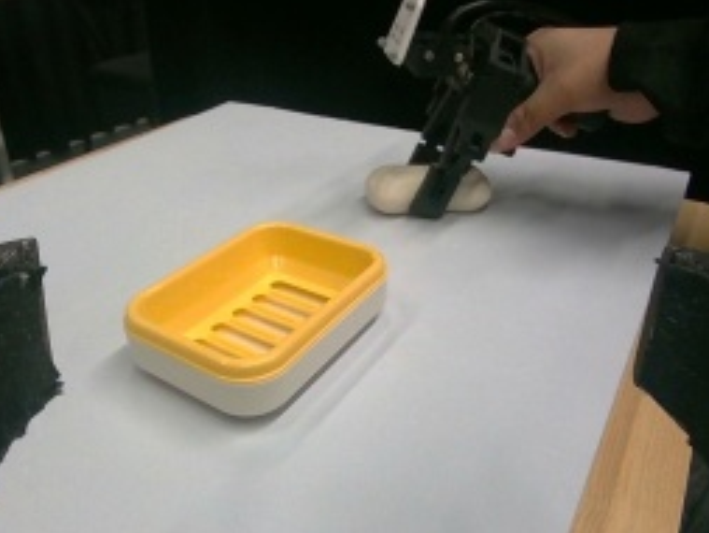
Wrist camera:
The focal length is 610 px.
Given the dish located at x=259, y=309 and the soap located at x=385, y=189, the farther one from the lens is the soap.
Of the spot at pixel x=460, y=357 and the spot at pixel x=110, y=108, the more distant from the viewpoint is the spot at pixel x=110, y=108.
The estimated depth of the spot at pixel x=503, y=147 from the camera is 18 inches.
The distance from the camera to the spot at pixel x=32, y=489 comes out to 9 inches.
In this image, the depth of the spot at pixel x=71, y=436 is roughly 10 inches.
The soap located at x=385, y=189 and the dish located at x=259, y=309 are 6 inches apart.
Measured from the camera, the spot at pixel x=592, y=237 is 17 inches away.
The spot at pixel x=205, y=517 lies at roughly 9 inches from the camera.
